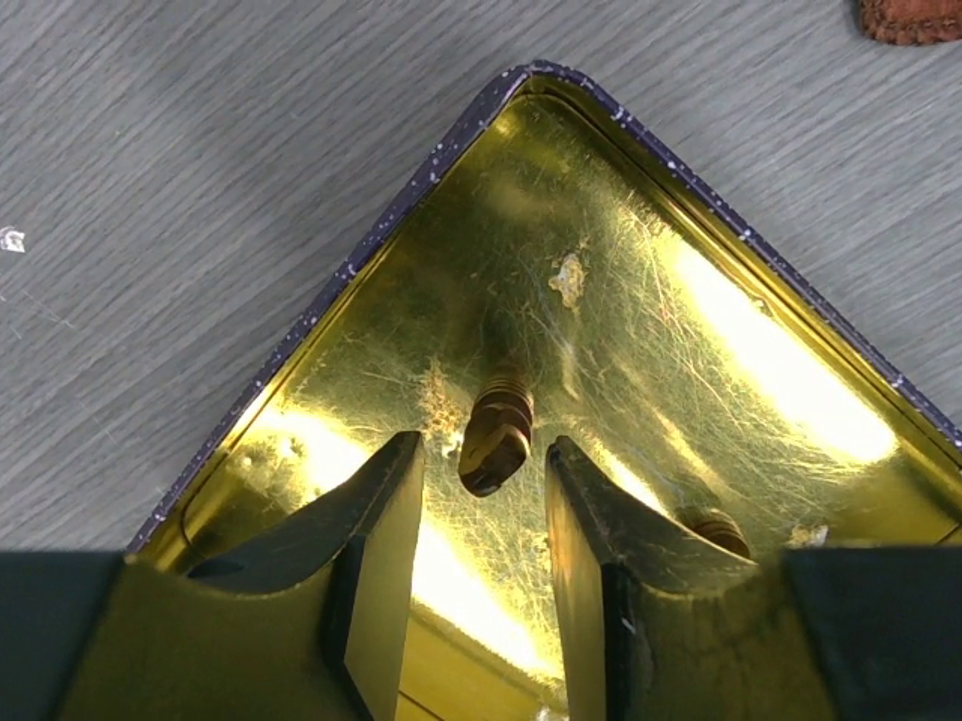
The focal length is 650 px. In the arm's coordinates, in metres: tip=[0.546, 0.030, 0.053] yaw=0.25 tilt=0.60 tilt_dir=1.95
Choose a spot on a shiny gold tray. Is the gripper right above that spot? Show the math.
Shiny gold tray: at (555, 254)
Going straight down, the gripper lands at: (480, 444)
Gap right in the image: about 0.017 m
Gap up in the image: about 0.041 m
Image right, in the arm's axes = (cos(yaw), sin(yaw)) = (cos(0.25), sin(0.25)) = (0.969, 0.247)
Image up, in the arm's axes = (-sin(yaw), cos(yaw)) = (-0.247, 0.969)
Move = gap right * image right + gap up * image up = 0.017 * (0.969, 0.247) + 0.041 * (-0.247, 0.969) = (0.006, 0.044) m
Goal = tip + move = (0.546, 0.030) + (0.006, 0.044) = (0.552, 0.074) m
Distance to move = sqrt(0.006^2 + 0.044^2) = 0.044 m
Lined up (within 0.02 m)? 0.044 >= 0.02, so no
